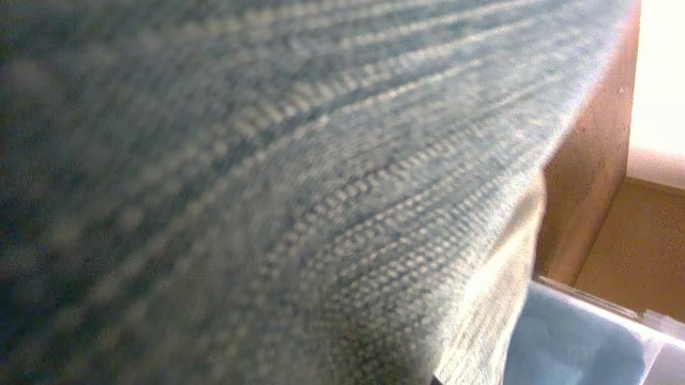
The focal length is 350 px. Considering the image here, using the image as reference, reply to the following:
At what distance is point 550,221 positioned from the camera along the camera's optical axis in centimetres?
37.0

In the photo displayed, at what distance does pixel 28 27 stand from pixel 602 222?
1.016m

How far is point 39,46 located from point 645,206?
3.935 feet

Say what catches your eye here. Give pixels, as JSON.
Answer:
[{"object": "light denim", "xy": [268, 193]}]

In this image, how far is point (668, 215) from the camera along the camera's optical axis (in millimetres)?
874

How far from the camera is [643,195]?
912mm

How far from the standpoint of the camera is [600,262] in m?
0.937

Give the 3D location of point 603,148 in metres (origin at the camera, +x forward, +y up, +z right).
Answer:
(0.456, 0.061, 0.344)

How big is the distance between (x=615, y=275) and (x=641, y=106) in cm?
57.1

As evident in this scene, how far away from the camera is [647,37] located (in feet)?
1.274

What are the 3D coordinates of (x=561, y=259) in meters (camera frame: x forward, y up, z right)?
(0.533, -0.101, 0.336)

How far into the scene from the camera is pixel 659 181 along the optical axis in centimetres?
83.1

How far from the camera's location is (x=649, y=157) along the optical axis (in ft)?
2.373

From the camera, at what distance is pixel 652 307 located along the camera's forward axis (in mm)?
853
